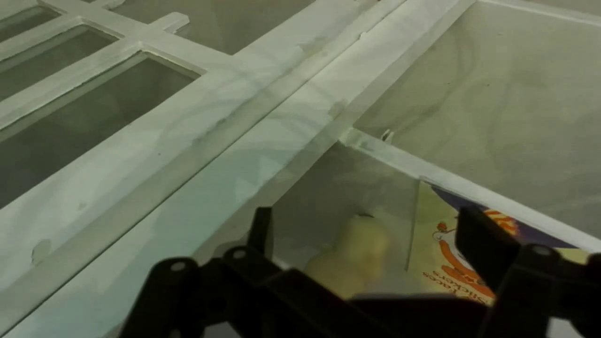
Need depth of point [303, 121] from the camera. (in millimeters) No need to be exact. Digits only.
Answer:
257
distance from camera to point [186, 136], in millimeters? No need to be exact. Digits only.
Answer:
227
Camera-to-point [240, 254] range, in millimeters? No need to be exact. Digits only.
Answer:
115
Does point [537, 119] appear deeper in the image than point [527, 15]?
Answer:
Yes
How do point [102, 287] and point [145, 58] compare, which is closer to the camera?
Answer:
point [102, 287]
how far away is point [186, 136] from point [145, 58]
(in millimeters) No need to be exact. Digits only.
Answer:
144
